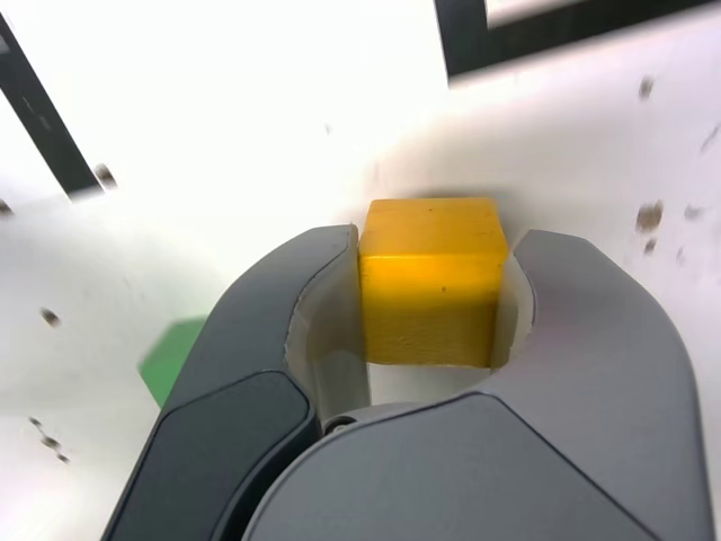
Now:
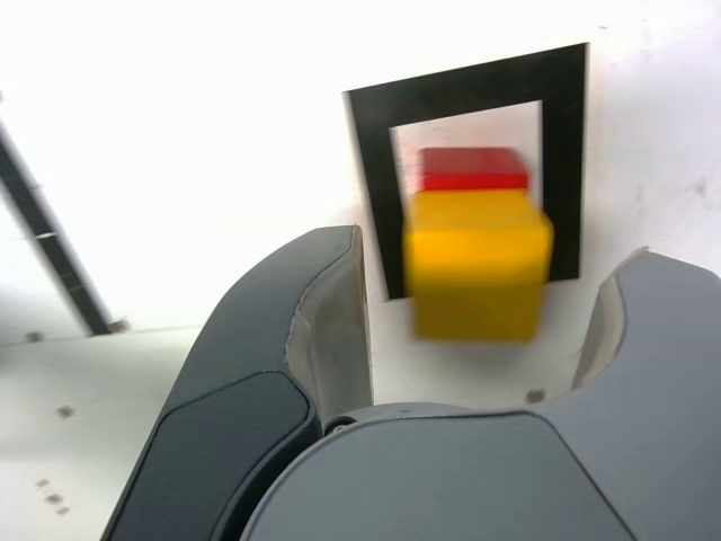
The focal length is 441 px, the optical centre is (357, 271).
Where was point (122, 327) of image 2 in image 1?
[107, 177]
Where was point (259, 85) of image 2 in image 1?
out of view
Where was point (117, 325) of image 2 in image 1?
[101, 174]
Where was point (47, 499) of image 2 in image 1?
[44, 444]
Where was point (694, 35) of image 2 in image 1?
out of view
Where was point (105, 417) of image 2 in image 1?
[98, 319]
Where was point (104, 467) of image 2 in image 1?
[104, 391]
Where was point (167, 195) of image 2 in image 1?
out of view
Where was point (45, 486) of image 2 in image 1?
[39, 425]
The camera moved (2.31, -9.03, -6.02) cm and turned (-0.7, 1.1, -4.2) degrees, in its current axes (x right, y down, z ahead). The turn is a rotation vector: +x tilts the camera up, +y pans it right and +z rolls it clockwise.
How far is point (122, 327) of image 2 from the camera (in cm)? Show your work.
Match in image 1: (107, 177)
Lens distortion: small
Corrected for the turn = (107, 177) rotated by (0.7, -1.1, 4.2) degrees = (103, 152)
Parallax in y = 152 - 327 = -175 px
Pixels from centre = 152 - 271 = -119 px
Depth = (focal length * move down - pixels from centre * move ahead) / parallax = (441 * (-9.03) - (-119) * (-6.02)) / (-175) = (-3982.23 - 716.38) / (-175) = -4698.61 / (-175) = 26.8 cm
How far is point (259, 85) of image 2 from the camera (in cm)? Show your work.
Match in image 1: out of view, so can't triangulate
Depth by eye ~ 19.0 cm
